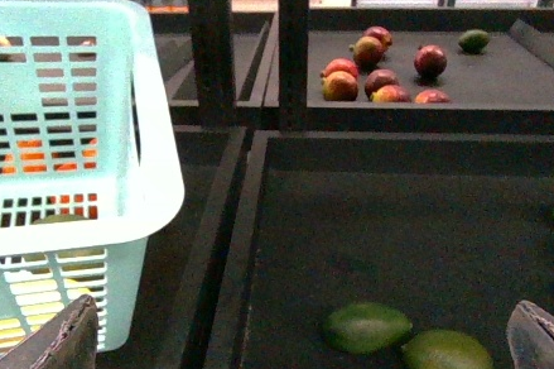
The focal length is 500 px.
Question: Please say if the basket at (9, 36) is on the left or right of the tool.
Answer: left

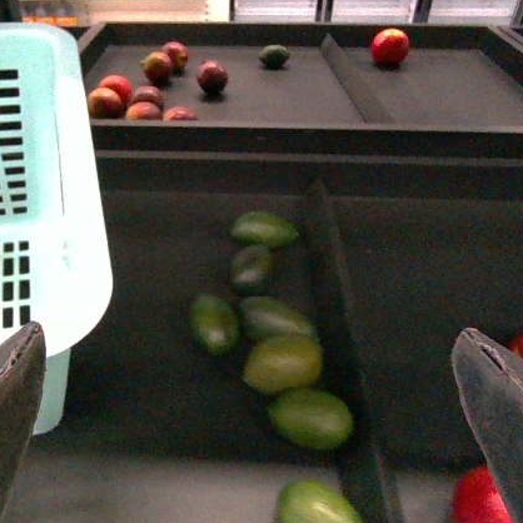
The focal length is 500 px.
Question: Please say if the avocado is on the left or right of the tool.
Answer: right

